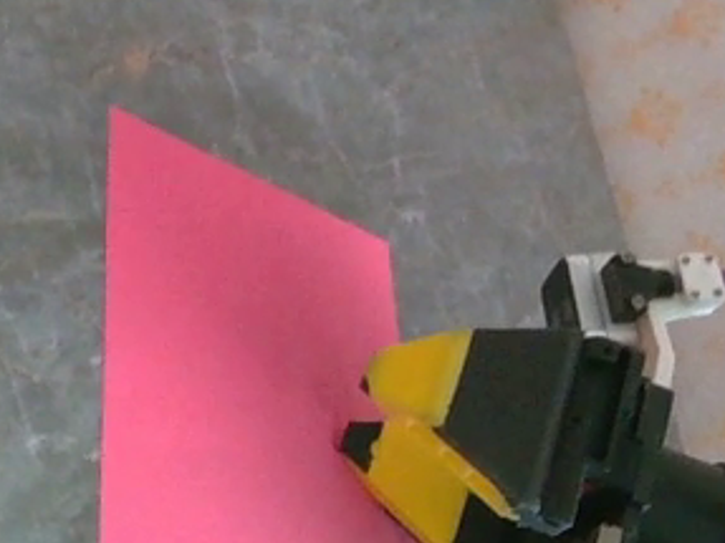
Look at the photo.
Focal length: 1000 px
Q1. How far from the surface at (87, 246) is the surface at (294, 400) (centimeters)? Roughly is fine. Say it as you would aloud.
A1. Twelve centimetres.

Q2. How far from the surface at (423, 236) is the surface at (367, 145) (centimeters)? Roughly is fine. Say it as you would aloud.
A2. Six centimetres.

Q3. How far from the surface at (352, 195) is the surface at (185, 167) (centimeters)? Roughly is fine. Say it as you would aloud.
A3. Twelve centimetres.

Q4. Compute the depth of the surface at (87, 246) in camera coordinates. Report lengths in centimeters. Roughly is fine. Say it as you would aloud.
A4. Thirty-four centimetres.

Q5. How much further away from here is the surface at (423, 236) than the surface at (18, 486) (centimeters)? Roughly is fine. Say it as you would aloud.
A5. Twenty-six centimetres.

